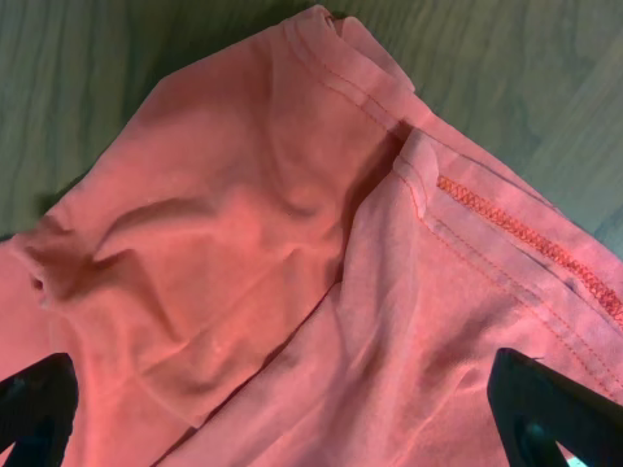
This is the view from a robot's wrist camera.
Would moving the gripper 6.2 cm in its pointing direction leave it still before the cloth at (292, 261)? Yes
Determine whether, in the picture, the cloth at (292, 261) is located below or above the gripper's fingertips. Above
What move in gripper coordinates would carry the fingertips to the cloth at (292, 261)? Right 0.6 cm, down 3.0 cm and forward 11.4 cm
